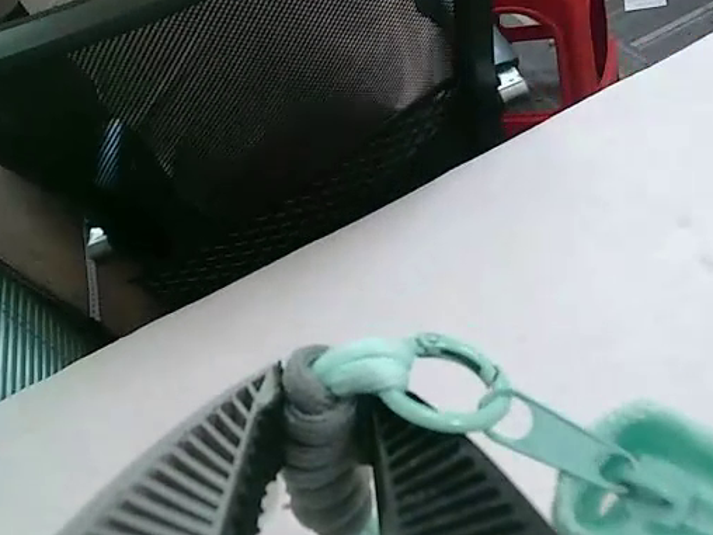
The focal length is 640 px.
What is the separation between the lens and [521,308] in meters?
0.322

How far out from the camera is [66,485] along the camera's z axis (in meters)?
0.323

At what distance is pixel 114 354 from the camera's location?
0.357 metres

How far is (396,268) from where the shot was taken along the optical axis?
13.68 inches

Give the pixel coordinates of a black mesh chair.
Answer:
(303, 90)

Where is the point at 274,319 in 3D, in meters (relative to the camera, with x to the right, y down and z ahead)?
(-0.045, 0.028, 0.347)

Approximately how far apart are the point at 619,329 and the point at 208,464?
9.84 inches

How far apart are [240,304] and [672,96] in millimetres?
268

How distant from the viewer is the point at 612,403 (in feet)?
0.952

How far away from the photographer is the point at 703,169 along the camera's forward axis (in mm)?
339

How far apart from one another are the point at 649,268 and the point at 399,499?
0.852 ft

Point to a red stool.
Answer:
(557, 9)

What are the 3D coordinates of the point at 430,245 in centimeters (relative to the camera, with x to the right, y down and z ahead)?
(4.0, -1.2, 35.1)

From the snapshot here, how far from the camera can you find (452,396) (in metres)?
0.308

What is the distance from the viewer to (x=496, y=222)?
1.146 feet

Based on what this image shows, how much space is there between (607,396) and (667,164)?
13.3 cm
